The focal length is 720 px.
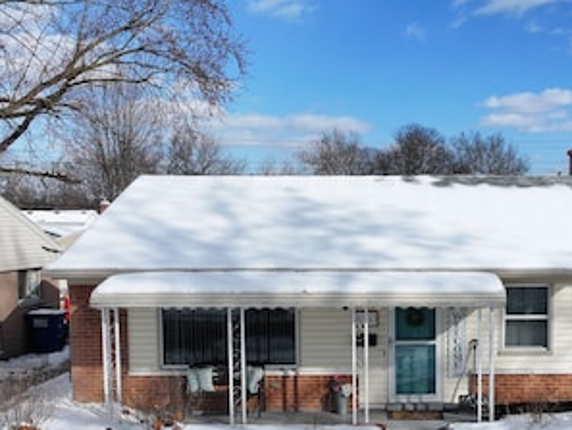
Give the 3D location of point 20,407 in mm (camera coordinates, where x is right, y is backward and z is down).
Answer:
(-3910, -11123, 2893)

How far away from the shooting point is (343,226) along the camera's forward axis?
45.6ft

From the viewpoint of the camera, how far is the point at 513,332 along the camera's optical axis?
12.0 metres

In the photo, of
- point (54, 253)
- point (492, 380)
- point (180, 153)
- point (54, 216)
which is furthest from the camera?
point (180, 153)

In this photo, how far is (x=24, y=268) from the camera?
19815 millimetres

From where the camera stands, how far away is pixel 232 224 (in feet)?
47.0

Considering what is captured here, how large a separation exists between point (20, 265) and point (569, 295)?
13938mm

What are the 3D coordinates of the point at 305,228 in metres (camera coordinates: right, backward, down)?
(0.39, -13.92, 0.27)

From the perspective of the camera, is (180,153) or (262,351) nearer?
(262,351)

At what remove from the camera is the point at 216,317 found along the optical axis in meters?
12.4

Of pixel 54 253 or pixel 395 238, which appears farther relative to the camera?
pixel 54 253

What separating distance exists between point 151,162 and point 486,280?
143 feet

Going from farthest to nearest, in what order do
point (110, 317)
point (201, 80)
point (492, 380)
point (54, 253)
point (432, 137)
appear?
point (432, 137) → point (201, 80) → point (54, 253) → point (110, 317) → point (492, 380)

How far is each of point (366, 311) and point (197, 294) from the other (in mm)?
2652

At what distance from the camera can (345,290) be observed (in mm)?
11005

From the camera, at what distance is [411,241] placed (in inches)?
511

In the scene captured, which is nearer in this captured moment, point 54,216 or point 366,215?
point 366,215

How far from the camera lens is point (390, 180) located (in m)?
16.1

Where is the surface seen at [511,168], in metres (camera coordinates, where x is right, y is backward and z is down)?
(22.64, -71.03, -4.74)

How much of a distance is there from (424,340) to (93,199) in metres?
48.9

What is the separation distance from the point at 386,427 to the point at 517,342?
293cm

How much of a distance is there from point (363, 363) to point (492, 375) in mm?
2318

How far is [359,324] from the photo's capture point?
11986mm
